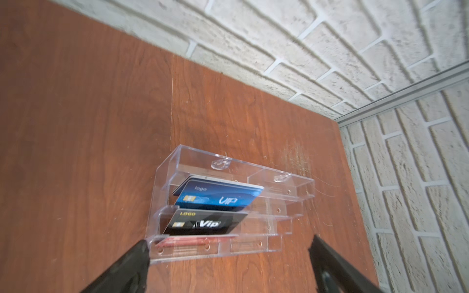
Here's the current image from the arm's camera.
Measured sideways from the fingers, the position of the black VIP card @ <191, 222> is 1.7 inches to the left.
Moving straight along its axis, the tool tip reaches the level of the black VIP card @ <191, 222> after 2.5 inches.
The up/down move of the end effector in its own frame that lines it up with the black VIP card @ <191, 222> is 2.2 inches down.
